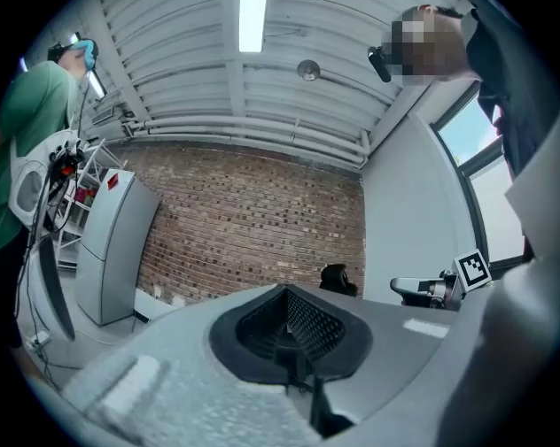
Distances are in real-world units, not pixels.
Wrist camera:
Question: distance pixel (355, 129) and pixel (282, 220)
Answer in a sentence.
Answer: A string stretched from pixel (355, 129) to pixel (282, 220) would measure 5.3 feet.

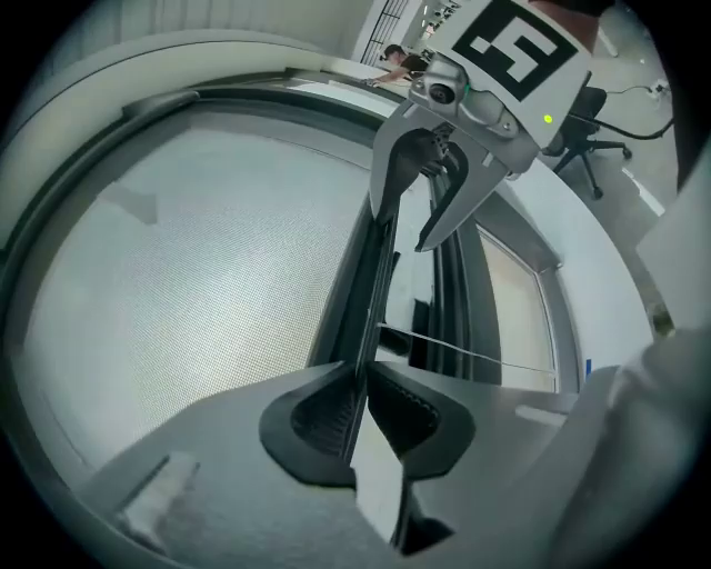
Question: distance pixel (302, 135) and pixel (464, 199)
Answer in a sentence.
Answer: A string stretched from pixel (302, 135) to pixel (464, 199) would measure 1.4 feet.

